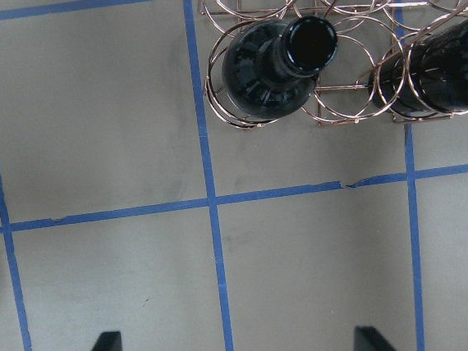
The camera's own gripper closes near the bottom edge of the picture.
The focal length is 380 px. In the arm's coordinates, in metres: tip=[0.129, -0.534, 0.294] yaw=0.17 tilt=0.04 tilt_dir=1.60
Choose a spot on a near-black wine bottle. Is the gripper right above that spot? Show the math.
Near-black wine bottle: pixel (275, 59)
Going straight down, the gripper lands at: (216, 233)
Error right in the image ~ 0.029 m
Error up in the image ~ 0.132 m
Image right, in the arm's axes = (cos(yaw), sin(yaw)) = (cos(0.17), sin(0.17)) = (0.986, 0.169)
Image up, in the arm's axes = (-sin(yaw), cos(yaw)) = (-0.169, 0.986)
Move = error right * image right + error up * image up = 0.029 * (0.986, 0.169) + 0.132 * (-0.169, 0.986) = (0.006, 0.135) m
New position = tip + move = (0.129, -0.534) + (0.006, 0.135) = (0.135, -0.399) m
Distance to move = sqrt(0.006**2 + 0.135**2) = 0.135 m
Lined up (within 0.02 m)? 0.135 >= 0.02, so no
